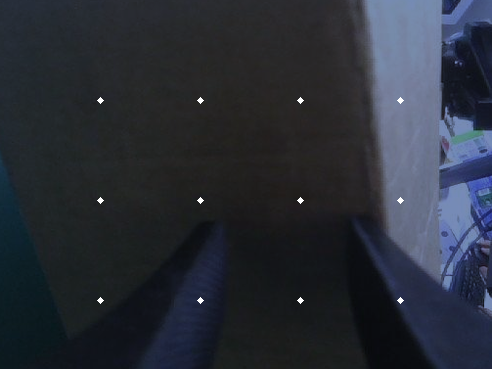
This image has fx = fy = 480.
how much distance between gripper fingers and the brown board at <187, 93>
Approximately 4.6 cm
